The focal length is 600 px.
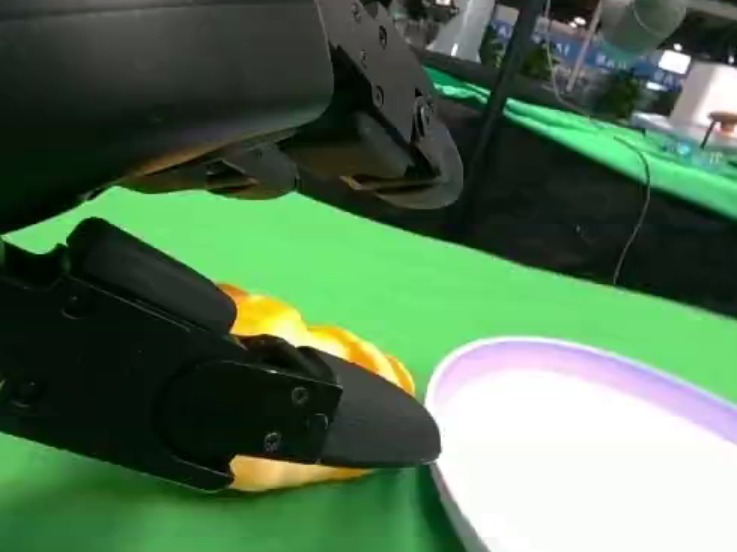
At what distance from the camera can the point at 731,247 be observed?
2.588 feet

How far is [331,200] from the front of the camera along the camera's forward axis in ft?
2.830

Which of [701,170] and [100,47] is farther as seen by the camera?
[701,170]

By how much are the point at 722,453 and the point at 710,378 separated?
11.4cm

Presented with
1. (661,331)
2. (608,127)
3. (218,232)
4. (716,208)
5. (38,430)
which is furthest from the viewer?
(608,127)

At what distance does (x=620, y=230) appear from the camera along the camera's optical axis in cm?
80.7

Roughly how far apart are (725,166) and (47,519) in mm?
1074

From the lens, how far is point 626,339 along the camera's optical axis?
1.305 feet

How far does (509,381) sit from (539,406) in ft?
0.055

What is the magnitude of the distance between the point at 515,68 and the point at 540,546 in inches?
26.45

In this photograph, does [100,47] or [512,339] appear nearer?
[100,47]

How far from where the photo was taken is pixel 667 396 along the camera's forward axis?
0.288 m

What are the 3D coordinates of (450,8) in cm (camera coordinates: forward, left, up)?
(144.3, -19.8, 65.4)

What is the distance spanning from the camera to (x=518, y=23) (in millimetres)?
741

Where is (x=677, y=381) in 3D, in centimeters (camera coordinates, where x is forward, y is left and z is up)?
(28.9, -14.8, -5.1)

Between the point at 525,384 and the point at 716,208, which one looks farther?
the point at 716,208

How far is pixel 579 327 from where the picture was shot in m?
0.396

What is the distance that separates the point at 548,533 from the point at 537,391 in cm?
8.6

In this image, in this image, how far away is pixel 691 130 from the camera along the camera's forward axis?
1.508 metres

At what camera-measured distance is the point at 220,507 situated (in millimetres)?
174

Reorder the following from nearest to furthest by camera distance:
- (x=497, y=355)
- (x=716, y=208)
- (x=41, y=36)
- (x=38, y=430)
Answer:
(x=41, y=36), (x=38, y=430), (x=497, y=355), (x=716, y=208)

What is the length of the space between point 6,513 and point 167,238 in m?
0.216

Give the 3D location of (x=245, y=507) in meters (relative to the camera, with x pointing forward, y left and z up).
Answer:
(0.176, 0.037, -0.070)
